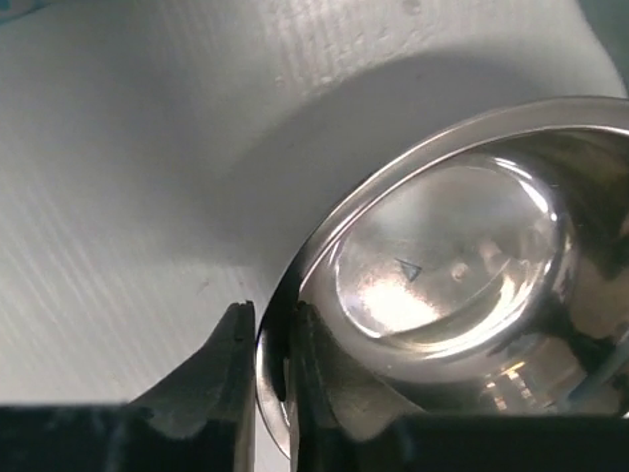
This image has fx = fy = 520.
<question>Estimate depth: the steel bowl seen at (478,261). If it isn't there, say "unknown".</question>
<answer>175 mm</answer>
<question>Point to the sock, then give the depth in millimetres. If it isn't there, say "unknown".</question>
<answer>unknown</answer>
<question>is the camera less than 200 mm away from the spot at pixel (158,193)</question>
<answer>Yes</answer>
